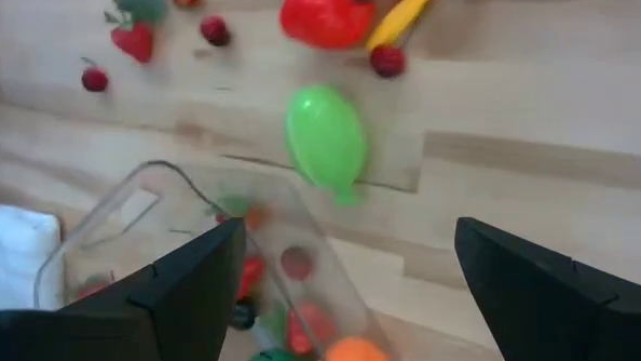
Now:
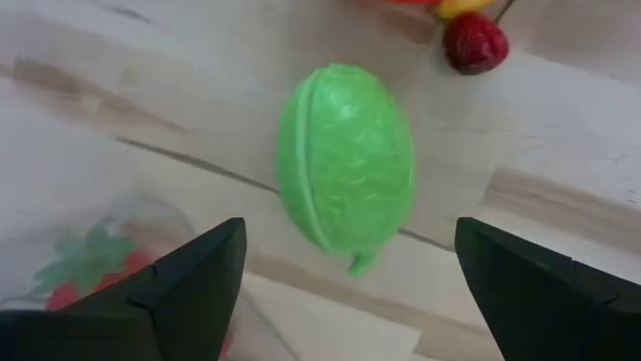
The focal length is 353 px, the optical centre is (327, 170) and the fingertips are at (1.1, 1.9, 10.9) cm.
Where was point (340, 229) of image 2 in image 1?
[322, 174]
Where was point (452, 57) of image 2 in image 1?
[377, 72]
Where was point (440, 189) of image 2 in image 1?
[394, 151]
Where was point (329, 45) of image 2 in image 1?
[316, 81]
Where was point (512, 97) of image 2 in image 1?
[423, 86]
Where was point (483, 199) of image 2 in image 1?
[423, 153]
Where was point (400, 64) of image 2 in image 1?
[354, 81]
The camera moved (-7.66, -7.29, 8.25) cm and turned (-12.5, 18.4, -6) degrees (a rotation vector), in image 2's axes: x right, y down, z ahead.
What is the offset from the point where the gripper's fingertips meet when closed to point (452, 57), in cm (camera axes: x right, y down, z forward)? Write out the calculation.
In image 1: (377, 72)
Lens distortion: small
Without the rotation = (377, 72) rotated by (12.5, -18.4, 6) degrees = (277, -18)
Disparity in x = 277 - 452 = -175 px
Pixels from centre = 277 - 327 = -50 px
Depth = (focal length * move right - pixels from centre * move ahead) / disparity = (353 * (-7.66) - (-50) * 8.25) / (-175) = (-2703.98 - (-412.5)) / (-175) = -2291.48 / (-175) = 13.1 cm
Right of the camera = (x - centre x) * depth / focal length = (452 - 327) * 13.1 / 353 = 4.6 cm
Down from the camera = (y - centre y) * depth / focal length = (57 - 170) * 13.1 / 353 = -4.2 cm
From the fingertips = (right, down, depth) - fingertips = (4.6, -4.2, 13.1) - (1.1, 1.9, 10.9) = (3.5, -6.1, 2.2) cm
Would the fingertips close on that exact spot? no
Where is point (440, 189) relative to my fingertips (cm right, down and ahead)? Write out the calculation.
In image 1: (394, 151)
Lens distortion: small
Without the rotation = (394, 151) rotated by (12.5, -18.4, 6) degrees = (285, 73)
Disparity in x = 285 - 440 = -155 px
Pixels from centre = 285 - 327 = -42 px
Depth = (focal length * move right - pixels from centre * move ahead) / disparity = (353 * (-7.66) - (-42) * 8.25) / (-155) = (-2703.98 - (-346.5)) / (-155) = -2357.48 / (-155) = 15.2 cm
Right of the camera = (x - centre x) * depth / focal length = (440 - 327) * 15.2 / 353 = 4.9 cm
Down from the camera = (y - centre y) * depth / focal length = (189 - 170) * 15.2 / 353 = 0.8 cm
From the fingertips = (right, down, depth) - fingertips = (4.9, 0.8, 15.2) - (1.1, 1.9, 10.9) = (3.8, -1.1, 4.3) cm
Would the fingertips close on that exact spot? no
